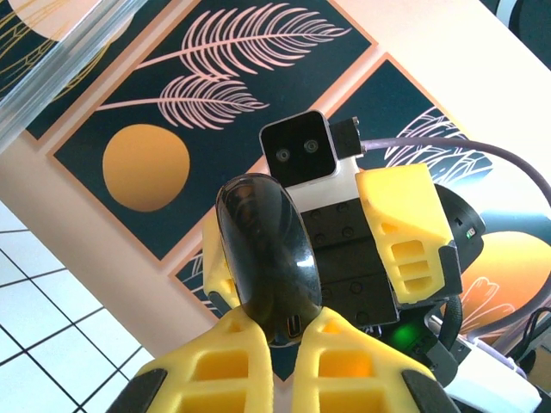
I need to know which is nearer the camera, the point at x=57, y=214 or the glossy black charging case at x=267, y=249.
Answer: glossy black charging case at x=267, y=249
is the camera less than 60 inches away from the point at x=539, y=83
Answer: yes
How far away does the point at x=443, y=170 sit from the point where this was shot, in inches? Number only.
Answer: 28.0
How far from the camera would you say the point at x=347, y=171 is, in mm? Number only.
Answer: 201
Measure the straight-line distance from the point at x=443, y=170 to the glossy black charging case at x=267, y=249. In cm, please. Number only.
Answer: 73.2
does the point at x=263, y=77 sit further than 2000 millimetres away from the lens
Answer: no
